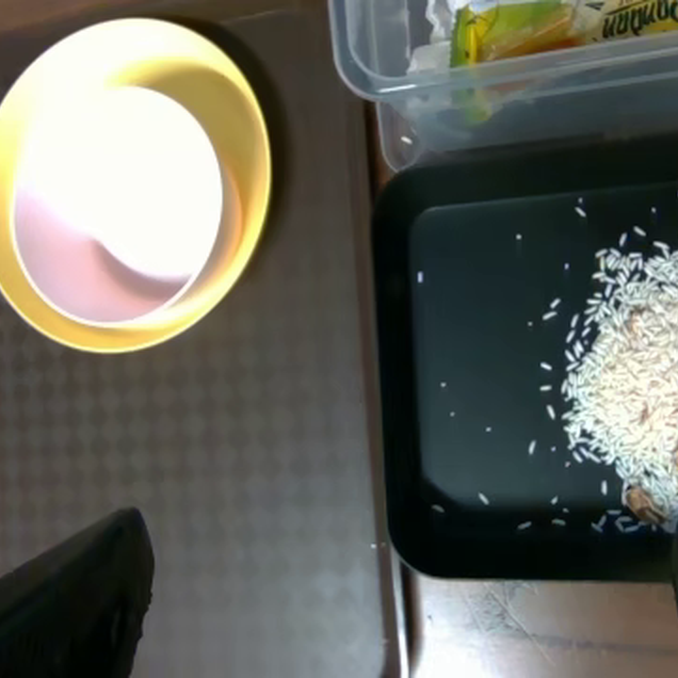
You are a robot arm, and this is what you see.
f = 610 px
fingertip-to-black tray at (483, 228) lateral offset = right 4cm
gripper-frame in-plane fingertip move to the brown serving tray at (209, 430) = left 11cm, down 12cm
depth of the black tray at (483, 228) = 31cm
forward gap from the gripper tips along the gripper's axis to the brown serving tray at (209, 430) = 21cm
